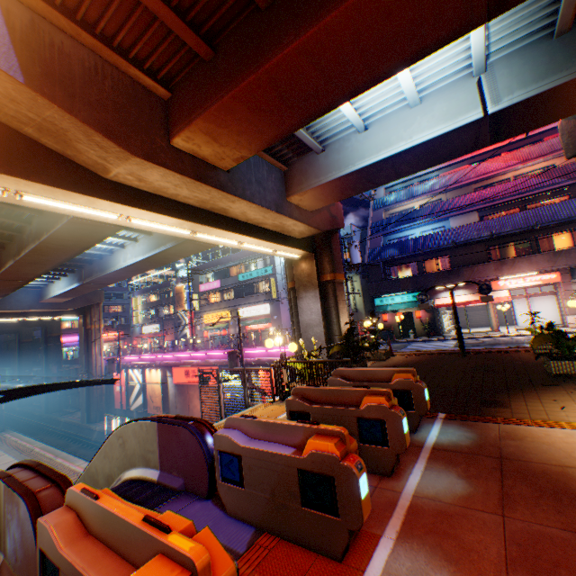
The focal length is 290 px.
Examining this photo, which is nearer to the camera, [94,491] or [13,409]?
[94,491]

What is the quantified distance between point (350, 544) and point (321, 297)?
44.3 ft

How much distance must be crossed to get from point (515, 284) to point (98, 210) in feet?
86.8

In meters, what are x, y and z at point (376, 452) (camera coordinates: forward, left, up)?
(4.46, -1.37, -2.55)

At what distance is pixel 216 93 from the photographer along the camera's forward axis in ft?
22.2

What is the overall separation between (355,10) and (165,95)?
5.32 m

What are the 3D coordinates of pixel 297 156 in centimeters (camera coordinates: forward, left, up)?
(1193, -39, 546)

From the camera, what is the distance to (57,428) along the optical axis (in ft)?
122

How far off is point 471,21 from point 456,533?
817cm

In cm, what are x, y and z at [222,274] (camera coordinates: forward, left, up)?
(4156, 942, 188)

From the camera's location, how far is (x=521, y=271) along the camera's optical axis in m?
20.9

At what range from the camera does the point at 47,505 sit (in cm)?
304

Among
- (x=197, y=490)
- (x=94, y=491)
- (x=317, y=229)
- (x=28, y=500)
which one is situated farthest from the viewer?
(x=317, y=229)

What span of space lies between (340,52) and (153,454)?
27.6ft

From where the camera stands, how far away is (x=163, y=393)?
2925 centimetres

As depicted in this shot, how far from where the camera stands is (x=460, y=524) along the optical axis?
10.6 feet

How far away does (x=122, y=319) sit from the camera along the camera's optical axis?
6856 centimetres

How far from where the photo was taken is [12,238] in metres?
16.7

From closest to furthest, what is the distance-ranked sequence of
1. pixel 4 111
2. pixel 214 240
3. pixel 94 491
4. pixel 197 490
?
pixel 94 491 < pixel 197 490 < pixel 4 111 < pixel 214 240

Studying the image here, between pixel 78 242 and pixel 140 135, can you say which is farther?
pixel 78 242

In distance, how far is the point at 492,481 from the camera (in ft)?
12.9

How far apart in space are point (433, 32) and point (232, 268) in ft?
120

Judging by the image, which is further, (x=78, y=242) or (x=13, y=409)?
(x=13, y=409)
